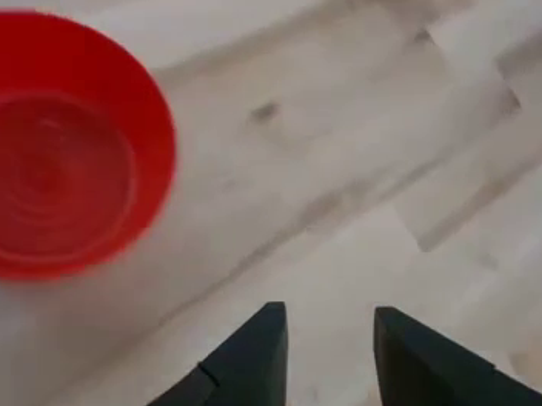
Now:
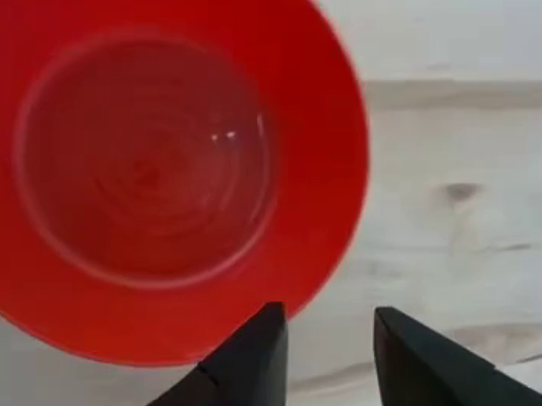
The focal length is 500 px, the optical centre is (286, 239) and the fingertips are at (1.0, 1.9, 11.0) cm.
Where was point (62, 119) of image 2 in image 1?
out of view
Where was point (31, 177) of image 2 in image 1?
out of view
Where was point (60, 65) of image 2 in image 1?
out of view
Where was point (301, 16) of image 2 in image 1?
[98, 48]
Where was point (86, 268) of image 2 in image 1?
[25, 260]
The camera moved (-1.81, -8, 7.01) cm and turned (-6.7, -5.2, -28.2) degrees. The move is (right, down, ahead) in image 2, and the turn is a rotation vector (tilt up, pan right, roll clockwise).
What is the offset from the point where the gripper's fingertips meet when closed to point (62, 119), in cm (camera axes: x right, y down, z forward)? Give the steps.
Match in image 1: out of view, so can't triangulate
Depth by eye ~ 16.3 cm
Right of the camera = (x - centre x) * depth / focal length = (62 - 286) * 16.3 / 500 = -7.3 cm
Down from the camera = (y - centre y) * depth / focal length = (119 - 239) * 16.3 / 500 = -3.9 cm
From the fingertips = (right, down, depth) - fingertips = (-7.3, -3.9, 16.3) - (1.0, 1.9, 11.0) = (-8.3, -5.8, 5.3) cm
Between the fingers? no
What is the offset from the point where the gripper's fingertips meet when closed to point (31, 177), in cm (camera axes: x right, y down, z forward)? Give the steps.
Match in image 1: out of view, so can't triangulate
Depth by eye ~ 16.1 cm
Right of the camera = (x - centre x) * depth / focal length = (31 - 286) * 16.1 / 500 = -8.2 cm
Down from the camera = (y - centre y) * depth / focal length = (177 - 239) * 16.1 / 500 = -2.0 cm
From the fingertips = (right, down, depth) - fingertips = (-8.2, -2.0, 16.1) - (1.0, 1.9, 11.0) = (-9.2, -3.9, 5.1) cm
Between the fingers? no
